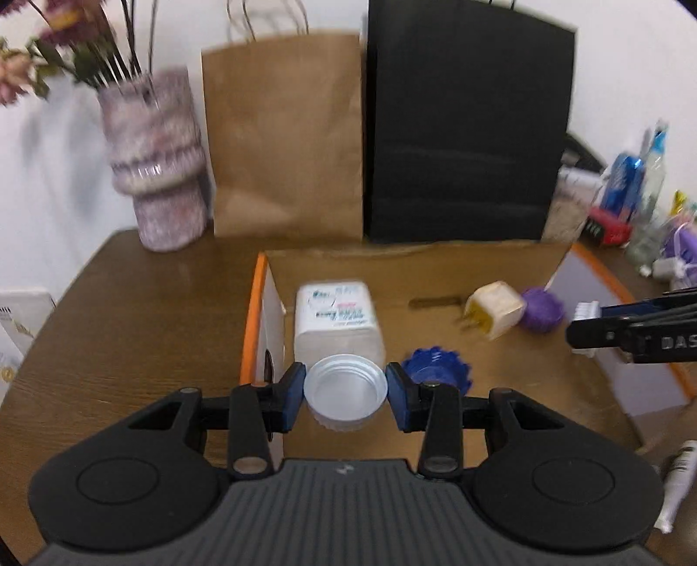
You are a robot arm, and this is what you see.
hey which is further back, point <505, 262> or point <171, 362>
point <505, 262>
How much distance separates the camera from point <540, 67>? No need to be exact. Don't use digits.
twenty-six centimetres
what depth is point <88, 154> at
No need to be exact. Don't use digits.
thirty-nine centimetres
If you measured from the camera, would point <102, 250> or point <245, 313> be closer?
point <245, 313>
